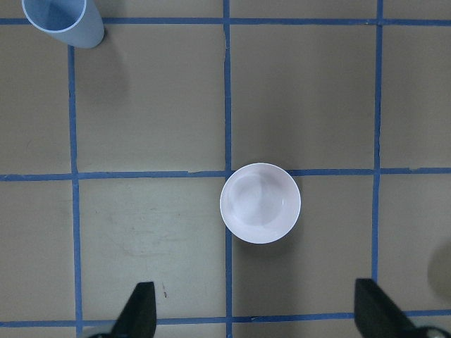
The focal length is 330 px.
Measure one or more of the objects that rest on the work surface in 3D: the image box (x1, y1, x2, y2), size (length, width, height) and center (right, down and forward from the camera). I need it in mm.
1. white bowl: [220, 163, 301, 244]; [117, 116, 36]; [52, 51, 505] mm

